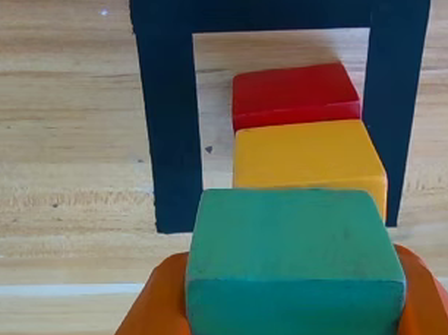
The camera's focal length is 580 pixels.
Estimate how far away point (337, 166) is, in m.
0.15
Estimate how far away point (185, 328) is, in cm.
11.3
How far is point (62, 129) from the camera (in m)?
0.22
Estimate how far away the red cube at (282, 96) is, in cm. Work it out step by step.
Physical size ≈ 3.9 cm
Edge pixels: (233, 102), (354, 89)
Apparent size = √((354 − 233)² + (102 − 89)²) = 122 px
Depth = focal length × physical size ÷ apparent size = 580 × 3.9 ÷ 122 = 18.5 cm
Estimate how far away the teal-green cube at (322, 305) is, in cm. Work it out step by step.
Physical size ≈ 4.2 cm
Edge pixels: (186, 305), (403, 305)
Apparent size = 403 − 186 = 217 px
Depth = focal length × physical size ÷ apparent size = 580 × 4.2 ÷ 217 = 11.2 cm
